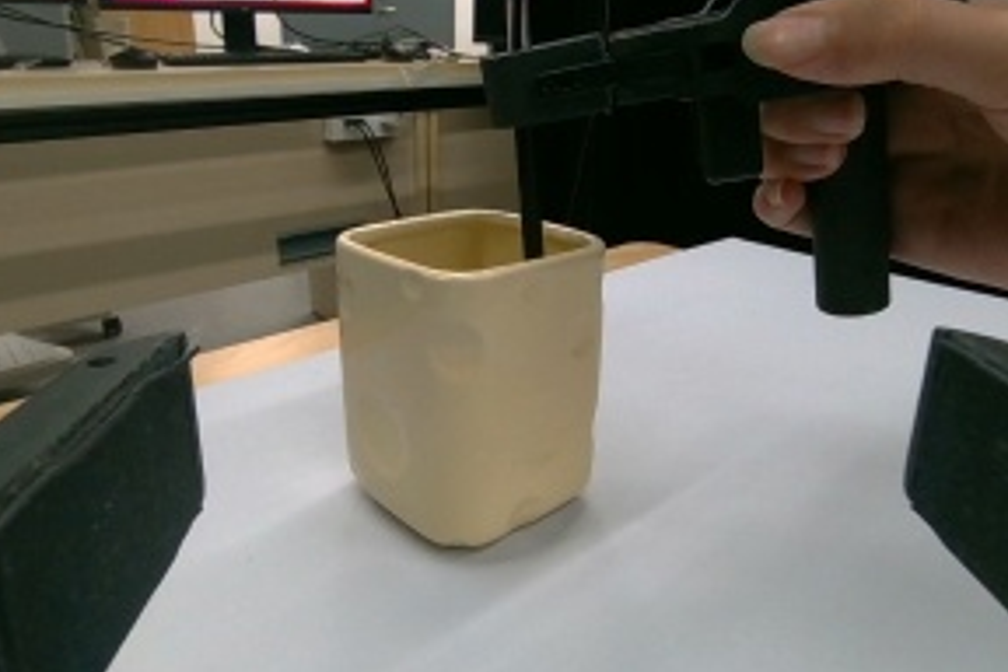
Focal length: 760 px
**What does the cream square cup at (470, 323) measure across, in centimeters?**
About 9.5 cm.

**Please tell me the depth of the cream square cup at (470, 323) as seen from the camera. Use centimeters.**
About 24.4 cm.

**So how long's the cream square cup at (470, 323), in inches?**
About 5.4 in.

